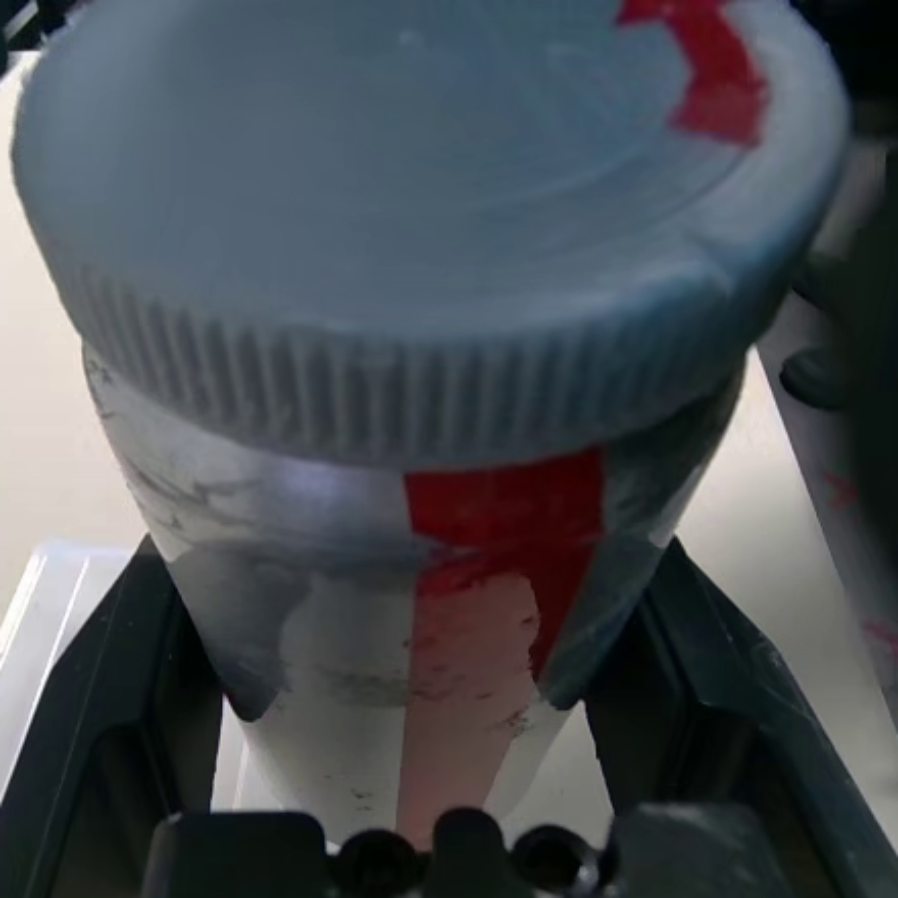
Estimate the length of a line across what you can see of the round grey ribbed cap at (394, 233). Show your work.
Physical size: about 4.7 cm
Endpoints: (35, 233), (809, 233)
Size in pixels = 809 - 35 = 774 px
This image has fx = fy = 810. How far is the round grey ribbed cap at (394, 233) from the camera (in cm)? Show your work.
Depth = focal length * physical size / size in pixels = 810 * 4.7 / 774 = 4.9 cm
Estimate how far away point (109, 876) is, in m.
0.077
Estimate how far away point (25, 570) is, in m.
0.259
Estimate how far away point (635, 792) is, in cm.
8.7
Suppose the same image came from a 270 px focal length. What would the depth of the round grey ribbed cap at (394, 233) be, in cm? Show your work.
Depth = focal length * physical size / size in pixels = 270 * 4.7 / 774 = 1.6 cm
